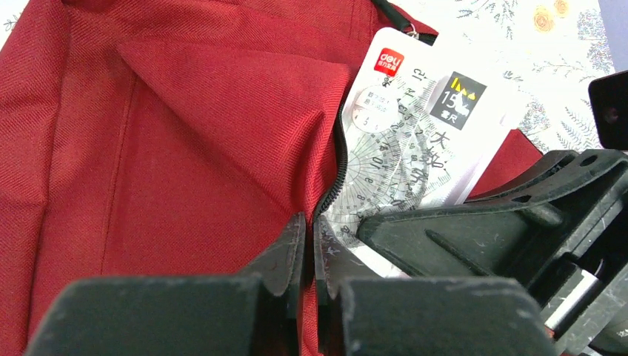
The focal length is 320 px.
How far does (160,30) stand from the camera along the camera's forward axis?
17.9 centimetres

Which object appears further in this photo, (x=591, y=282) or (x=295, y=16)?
(x=295, y=16)

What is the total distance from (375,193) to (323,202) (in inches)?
1.47

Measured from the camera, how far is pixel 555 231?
14.6 cm

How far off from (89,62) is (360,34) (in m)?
0.17

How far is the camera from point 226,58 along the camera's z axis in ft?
0.54

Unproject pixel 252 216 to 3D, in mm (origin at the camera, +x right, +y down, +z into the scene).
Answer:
(-34, 19, 172)

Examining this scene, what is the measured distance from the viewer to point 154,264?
6.73 inches

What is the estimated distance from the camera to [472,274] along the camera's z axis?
15.8 cm

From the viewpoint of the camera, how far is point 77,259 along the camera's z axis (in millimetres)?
169

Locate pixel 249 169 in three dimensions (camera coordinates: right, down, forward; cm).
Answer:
(-3.2, -0.6, 15.2)

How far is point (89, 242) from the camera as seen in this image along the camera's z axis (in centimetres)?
17.0

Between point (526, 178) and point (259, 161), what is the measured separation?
0.468ft

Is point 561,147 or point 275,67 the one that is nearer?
point 275,67

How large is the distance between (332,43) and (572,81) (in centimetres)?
36.8

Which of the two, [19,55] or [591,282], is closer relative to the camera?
[591,282]

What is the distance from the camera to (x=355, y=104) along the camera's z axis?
165 millimetres
